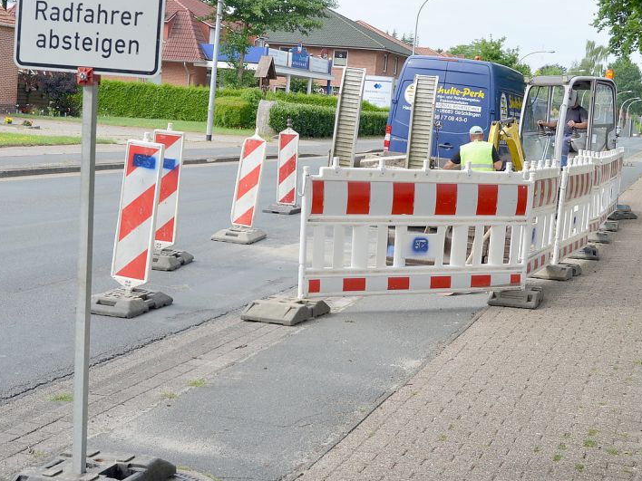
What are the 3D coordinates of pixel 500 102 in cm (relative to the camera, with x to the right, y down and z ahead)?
(366, -282, 2038)

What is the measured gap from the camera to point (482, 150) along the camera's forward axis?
1232 centimetres

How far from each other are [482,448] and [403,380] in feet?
4.93

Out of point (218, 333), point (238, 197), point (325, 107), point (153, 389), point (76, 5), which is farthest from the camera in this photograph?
point (325, 107)

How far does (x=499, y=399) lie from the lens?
6.24 m

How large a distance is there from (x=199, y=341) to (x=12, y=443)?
2667 millimetres

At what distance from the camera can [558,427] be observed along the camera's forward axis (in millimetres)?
5691

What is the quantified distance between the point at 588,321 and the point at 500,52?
6600 centimetres

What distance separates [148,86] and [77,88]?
21.2 ft

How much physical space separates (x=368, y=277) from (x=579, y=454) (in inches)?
147

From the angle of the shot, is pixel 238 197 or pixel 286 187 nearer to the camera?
pixel 238 197

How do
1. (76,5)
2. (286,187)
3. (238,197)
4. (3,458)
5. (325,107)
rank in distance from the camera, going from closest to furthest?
(76,5) < (3,458) < (238,197) < (286,187) < (325,107)

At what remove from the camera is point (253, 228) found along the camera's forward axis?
1443cm

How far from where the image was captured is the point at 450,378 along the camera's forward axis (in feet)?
22.1

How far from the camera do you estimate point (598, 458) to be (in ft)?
16.9

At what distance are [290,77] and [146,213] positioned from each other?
2538 inches

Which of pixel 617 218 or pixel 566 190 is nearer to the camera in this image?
pixel 566 190

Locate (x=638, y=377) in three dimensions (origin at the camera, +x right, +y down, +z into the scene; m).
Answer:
(2.21, 0.95, 6.94)

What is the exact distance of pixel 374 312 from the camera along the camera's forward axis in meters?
9.14

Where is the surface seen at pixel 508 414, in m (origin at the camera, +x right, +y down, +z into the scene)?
(1.10, 1.03, 5.90)

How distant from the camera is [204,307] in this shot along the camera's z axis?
919 cm

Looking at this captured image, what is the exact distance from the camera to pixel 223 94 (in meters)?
50.6
